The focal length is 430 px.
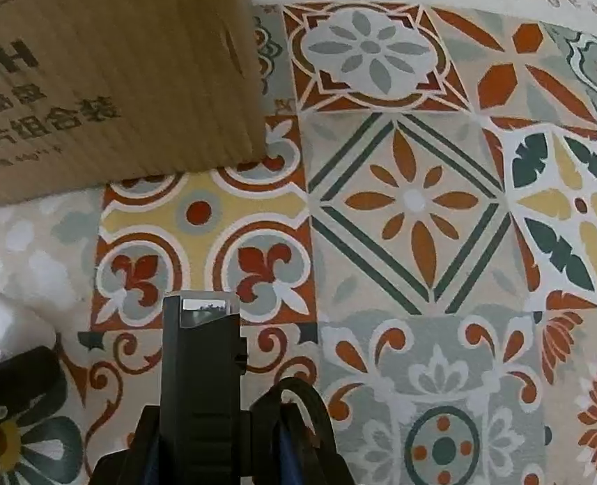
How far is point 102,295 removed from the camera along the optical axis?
16.2cm

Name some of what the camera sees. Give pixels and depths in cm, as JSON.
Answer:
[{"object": "black block", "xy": [200, 422], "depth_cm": 9.6}]

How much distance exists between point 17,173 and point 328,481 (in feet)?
0.566

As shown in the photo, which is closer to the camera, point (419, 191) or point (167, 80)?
point (167, 80)

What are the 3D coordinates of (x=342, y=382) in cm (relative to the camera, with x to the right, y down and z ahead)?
(1.7, 4.9, 14.7)

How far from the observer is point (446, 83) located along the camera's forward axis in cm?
20.8

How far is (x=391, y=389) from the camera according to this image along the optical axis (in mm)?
145

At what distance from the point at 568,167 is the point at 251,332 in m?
0.177

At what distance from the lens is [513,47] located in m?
0.225

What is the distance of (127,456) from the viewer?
0.267 ft

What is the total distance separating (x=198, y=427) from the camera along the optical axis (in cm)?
9.5

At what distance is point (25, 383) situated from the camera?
0.382 feet

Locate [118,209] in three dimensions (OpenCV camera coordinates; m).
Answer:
(-0.079, -0.016, 0.179)

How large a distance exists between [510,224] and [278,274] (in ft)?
0.341

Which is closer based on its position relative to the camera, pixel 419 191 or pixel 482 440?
pixel 482 440

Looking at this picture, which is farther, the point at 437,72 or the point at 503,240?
the point at 437,72

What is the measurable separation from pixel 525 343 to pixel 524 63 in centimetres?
16.7

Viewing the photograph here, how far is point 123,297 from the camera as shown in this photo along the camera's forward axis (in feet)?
0.530
